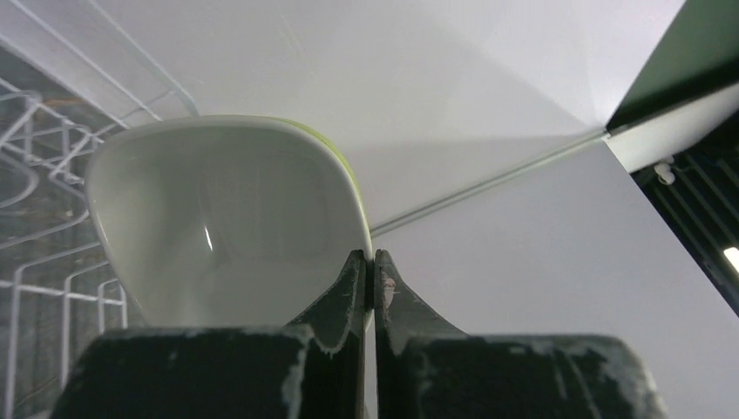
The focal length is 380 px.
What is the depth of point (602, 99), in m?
0.944
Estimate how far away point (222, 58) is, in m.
0.461
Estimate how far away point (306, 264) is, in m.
0.169
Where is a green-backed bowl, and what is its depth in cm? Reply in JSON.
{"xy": [226, 218], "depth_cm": 16.7}
